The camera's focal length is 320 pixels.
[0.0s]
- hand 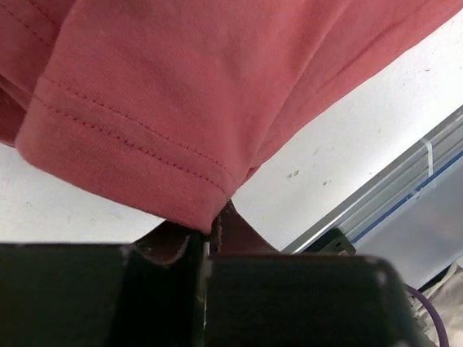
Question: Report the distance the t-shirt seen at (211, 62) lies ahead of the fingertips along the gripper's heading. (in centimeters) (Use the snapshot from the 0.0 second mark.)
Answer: 0.6 centimeters.

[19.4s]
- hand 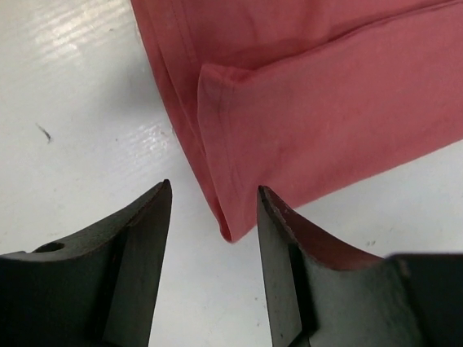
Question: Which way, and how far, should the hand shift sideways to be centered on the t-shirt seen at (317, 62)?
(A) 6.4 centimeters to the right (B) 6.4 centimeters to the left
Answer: A

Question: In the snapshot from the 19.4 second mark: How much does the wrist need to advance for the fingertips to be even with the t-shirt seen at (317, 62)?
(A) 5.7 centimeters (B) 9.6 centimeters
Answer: B

